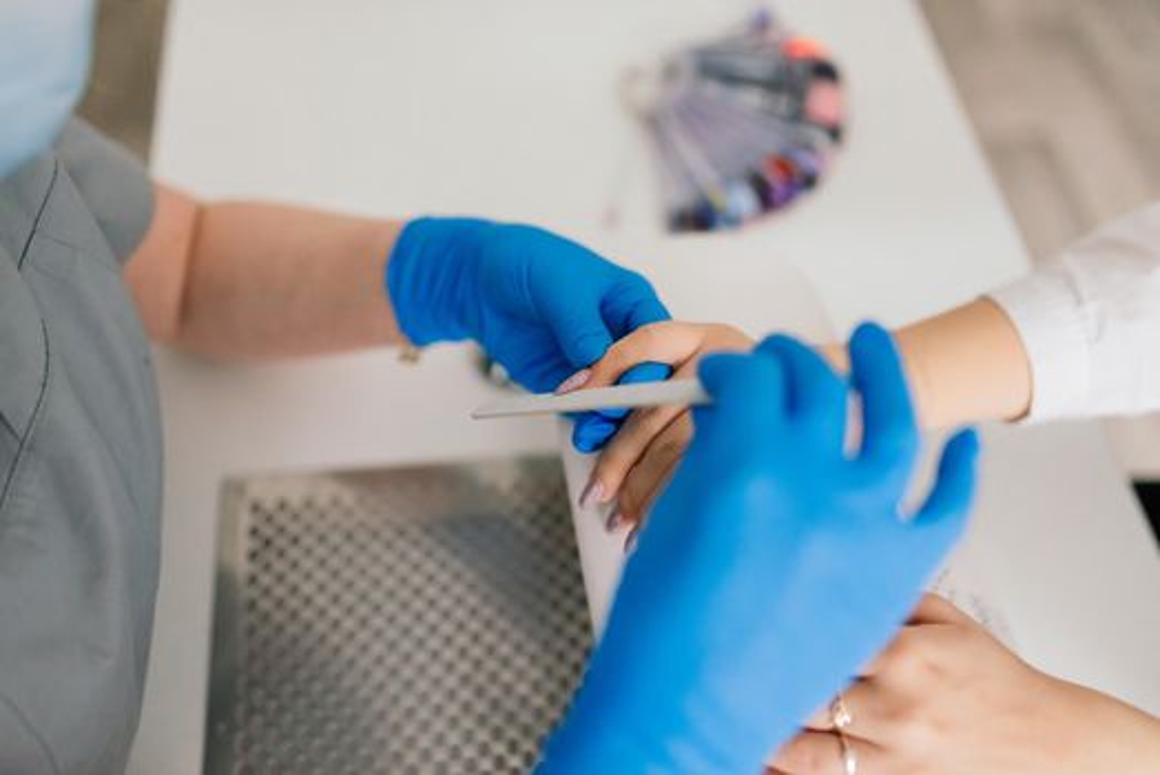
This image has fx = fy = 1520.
Depth estimate for the blue surgical glove cuff @ (x=435, y=277), please. -> 957 mm
Grasp planning: width of the blue latex glove @ (x=521, y=302)? -> 84 mm
Q: distance between the white nail file @ (x=598, y=399) and the blue surgical glove cuff @ (x=435, y=277)? -> 254 mm
How far is the white nail file from me, looking through this camera? -> 736 mm
